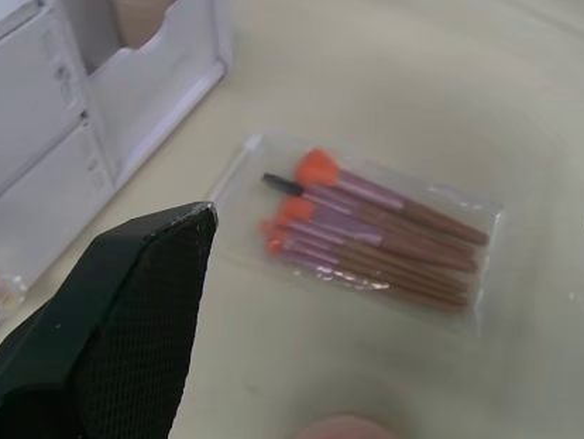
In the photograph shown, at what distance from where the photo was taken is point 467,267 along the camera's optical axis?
0.271 metres

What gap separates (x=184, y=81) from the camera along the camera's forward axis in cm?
31.9

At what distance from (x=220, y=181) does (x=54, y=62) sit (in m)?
0.109

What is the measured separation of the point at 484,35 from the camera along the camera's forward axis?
391 mm

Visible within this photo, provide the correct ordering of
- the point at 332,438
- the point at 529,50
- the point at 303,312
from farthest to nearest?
the point at 529,50
the point at 303,312
the point at 332,438

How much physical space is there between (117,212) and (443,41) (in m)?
0.248

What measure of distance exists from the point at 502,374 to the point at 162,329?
0.202 meters

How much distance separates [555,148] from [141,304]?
0.313 metres

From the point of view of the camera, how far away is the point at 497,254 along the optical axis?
277 mm

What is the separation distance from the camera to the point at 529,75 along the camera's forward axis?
0.366 meters

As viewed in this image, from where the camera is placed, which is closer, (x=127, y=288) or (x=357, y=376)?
(x=127, y=288)

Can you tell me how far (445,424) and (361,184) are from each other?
0.414 feet

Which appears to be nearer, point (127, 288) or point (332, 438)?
point (127, 288)

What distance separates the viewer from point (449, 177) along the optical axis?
308 mm

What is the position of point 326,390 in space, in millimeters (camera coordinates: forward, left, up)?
(238, -15, -70)

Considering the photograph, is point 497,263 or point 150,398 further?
point 497,263

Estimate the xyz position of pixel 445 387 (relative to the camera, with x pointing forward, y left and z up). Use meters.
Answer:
(0.238, -0.065, -0.071)

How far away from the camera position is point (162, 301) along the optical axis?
3.13 inches

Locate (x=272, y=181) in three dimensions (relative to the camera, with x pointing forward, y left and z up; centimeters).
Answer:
(29.8, 1.0, 2.1)

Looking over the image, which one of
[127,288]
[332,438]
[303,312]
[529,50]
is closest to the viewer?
[127,288]

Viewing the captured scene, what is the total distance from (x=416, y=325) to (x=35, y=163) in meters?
0.174

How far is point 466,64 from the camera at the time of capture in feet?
1.217

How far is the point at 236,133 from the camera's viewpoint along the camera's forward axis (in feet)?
1.074
